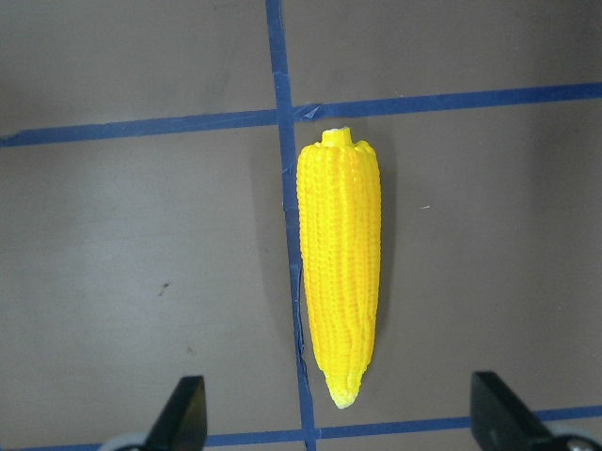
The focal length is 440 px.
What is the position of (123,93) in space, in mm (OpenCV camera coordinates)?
(-119, -88, 291)

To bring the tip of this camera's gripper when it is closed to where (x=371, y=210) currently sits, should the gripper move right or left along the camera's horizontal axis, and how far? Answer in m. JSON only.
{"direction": "right", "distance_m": 0.031}

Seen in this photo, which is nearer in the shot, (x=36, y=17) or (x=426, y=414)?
(x=36, y=17)

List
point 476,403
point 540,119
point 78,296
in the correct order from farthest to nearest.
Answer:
point 78,296 > point 540,119 > point 476,403

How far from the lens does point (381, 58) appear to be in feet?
0.930

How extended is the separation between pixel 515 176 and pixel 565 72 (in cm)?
7.2

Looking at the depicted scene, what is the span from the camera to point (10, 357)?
333mm

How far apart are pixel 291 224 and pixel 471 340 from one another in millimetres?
159

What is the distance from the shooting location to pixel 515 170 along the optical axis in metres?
0.296

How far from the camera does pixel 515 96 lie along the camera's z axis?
0.938 ft

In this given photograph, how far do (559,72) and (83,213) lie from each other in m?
0.335

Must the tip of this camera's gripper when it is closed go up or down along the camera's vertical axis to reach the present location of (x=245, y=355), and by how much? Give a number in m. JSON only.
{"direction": "down", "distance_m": 0.041}

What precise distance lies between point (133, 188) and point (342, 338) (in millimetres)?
177

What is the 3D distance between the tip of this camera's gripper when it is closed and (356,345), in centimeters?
13.5

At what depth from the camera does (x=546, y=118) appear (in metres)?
0.288

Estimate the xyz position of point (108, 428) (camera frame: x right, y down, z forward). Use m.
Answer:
(-0.155, 0.162, 0.347)

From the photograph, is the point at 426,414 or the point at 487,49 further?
the point at 426,414

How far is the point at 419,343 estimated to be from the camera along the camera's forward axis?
325 mm

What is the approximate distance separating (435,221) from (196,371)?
21.0cm

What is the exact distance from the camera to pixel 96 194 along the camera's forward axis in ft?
1.001

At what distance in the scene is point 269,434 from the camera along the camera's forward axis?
1.132 feet

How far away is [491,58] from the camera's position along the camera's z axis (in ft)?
0.924

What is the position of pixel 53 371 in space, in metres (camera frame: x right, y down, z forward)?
(-0.192, 0.113, 0.335)

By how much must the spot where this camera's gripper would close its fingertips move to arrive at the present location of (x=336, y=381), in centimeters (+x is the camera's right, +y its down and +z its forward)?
(1.1, 5.1, 14.4)

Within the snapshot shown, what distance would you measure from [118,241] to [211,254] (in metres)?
0.066

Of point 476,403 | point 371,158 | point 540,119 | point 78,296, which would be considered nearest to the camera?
point 476,403

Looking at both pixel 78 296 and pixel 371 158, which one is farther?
pixel 78 296
